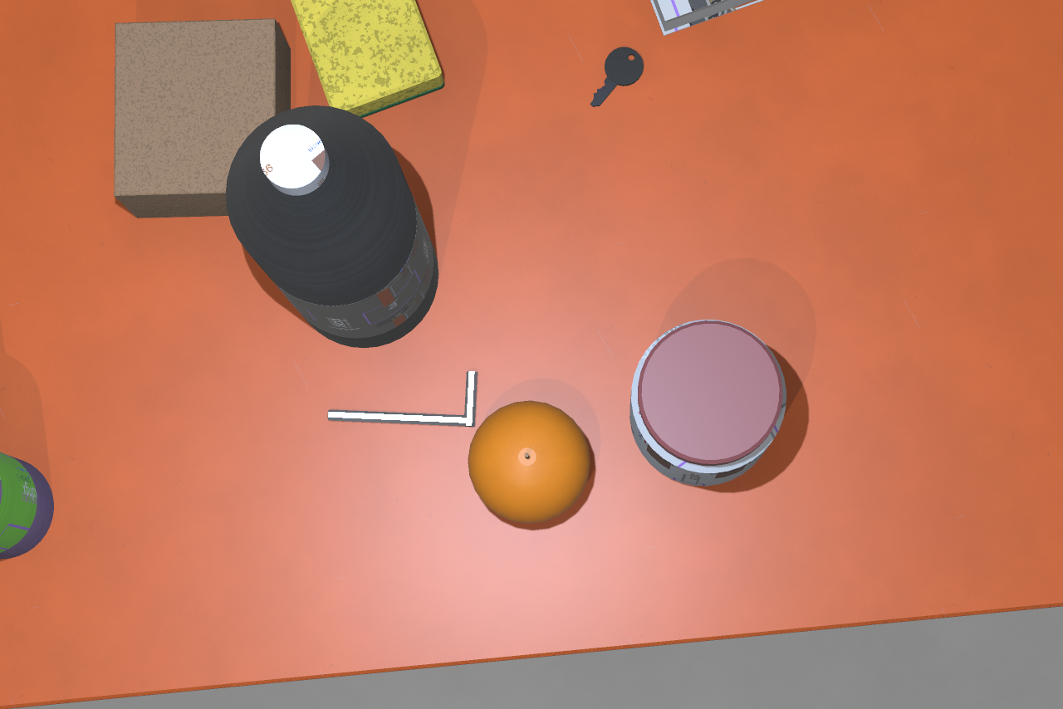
whether the bottle seen at (334, 224) is farther from the viewer than the box seen at (191, 108) -> No
From where this photo was taken, how far away is the jar seen at (706, 402)? A rough figure will do. -> About 1.2 m.
Is the point at (281, 47) less than 0.9 m away from where the picture was taken? -> No
What distance is there between the box seen at (191, 108) and the jar seen at (706, 402)? A rough figure will do. -> Around 0.3 m, point to point.
Judging from the image, how far is the hex key seen at (417, 417) from the bottle seen at (334, 224)? A rough figure will do. -> Approximately 0.3 m.
Depth of the hex key seen at (417, 417) from the viewer? A rough figure will do. -> Somewhere near 1.3 m.
Along the viewing direction, how far away is the point at (498, 409)? A rough figure will do. -> Estimated at 1.3 m.
Measure how far the point at (500, 464) and the point at (252, 31) are from each other. A rough figure will do. -> Looks like 0.3 m.
